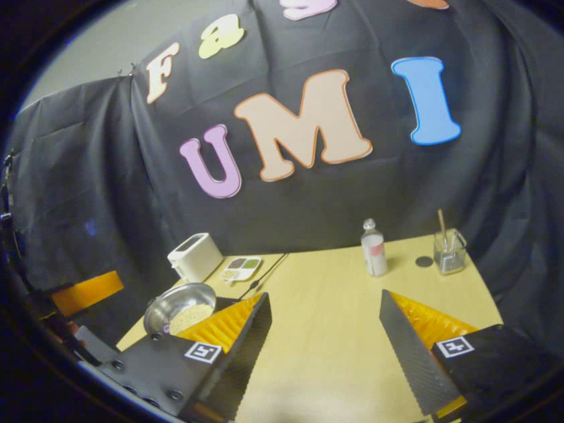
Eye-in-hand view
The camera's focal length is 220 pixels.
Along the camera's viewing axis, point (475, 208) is 19.2 inches out.
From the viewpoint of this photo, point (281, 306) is 23.8 inches away.
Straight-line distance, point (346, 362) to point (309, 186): 22.7 inches.
